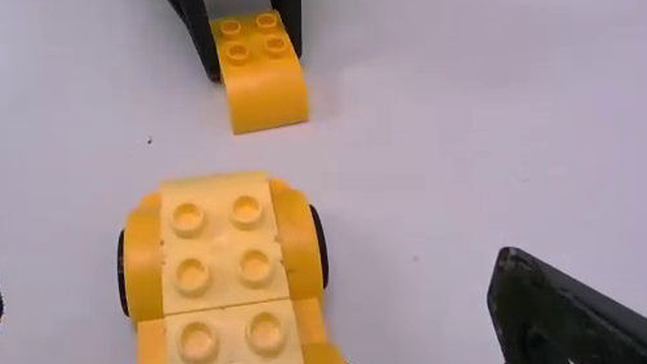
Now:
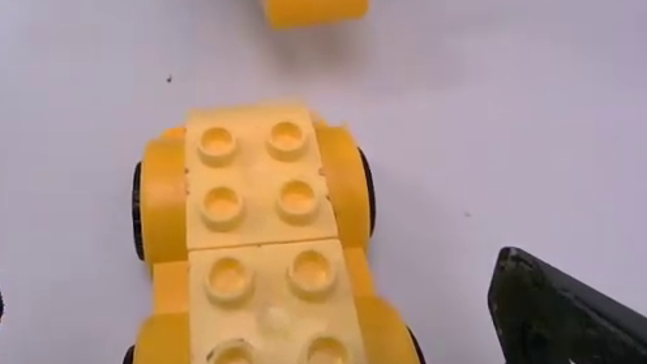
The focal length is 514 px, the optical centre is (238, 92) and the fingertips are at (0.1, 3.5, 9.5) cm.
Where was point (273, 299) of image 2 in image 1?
[234, 356]
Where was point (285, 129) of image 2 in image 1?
[244, 202]
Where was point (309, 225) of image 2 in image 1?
[265, 288]
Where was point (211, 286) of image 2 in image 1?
[184, 346]
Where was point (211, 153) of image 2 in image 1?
[182, 227]
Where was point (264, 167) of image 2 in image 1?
[227, 238]
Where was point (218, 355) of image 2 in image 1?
out of view
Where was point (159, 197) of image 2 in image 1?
[140, 263]
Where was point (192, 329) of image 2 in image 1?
out of view
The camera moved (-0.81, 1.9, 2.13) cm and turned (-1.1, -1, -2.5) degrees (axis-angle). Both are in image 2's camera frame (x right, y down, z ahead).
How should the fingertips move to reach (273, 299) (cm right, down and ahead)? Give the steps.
Same point in image 1: (234, 356)
Lens distortion: small
Without the rotation = (234, 356) rotated by (1.1, 1, 2.5) degrees = (232, 343)
Disparity in y = 343 − 299 = 44 px
Pixels from centre = 343 − 92 = 251 px
Depth = (focal length × move down − pixels from centre × move ahead) / disparity = (514 × 1.9 − 251 × 2.13) / 44 = (976.6 − 534.63) / 44 = 441.97 / 44 = 10.0 cm
Right of the camera = (x − centre x) × depth / focal length = (273 − 238) × 10.0 / 514 = 0.7 cm
Down from the camera = (y − centre y) × depth / focal length = (299 − 92) × 10.0 / 514 = 4.0 cm
From the fingertips = (right, down, depth) − fingertips = (0.7, 4.0, 10.0) − (0.1, 3.5, 9.5) = (0.6, 0.5, 0.5) cm
Would the fingertips close on that exact spot? yes
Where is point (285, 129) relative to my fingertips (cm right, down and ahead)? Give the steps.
Same point in image 1: (244, 202)
Lens distortion: small
Without the rotation = (244, 202) rotated by (1.1, 1, 2.5) degrees = (248, 192)
Disparity in y = 192 − 129 = 63 px
Pixels from centre = 192 − 92 = 100 px
Depth = (focal length × move down − pixels from centre × move ahead) / disparity = (514 × 1.9 − 100 × 2.13) / 63 = (976.6 − 213) / 63 = 763.6 / 63 = 12.1 cm
Right of the camera = (x − centre x) × depth / focal length = (285 − 238) × 12.1 / 514 = 1.1 cm
Down from the camera = (y − centre y) × depth / focal length = (129 − 92) × 12.1 / 514 = 0.9 cm
From the fingertips = (right, down, depth) − fingertips = (1.1, 0.9, 12.1) − (0.1, 3.5, 9.5) = (1.0, -2.6, 2.6) cm
Would the fingertips close on that exact spot? no
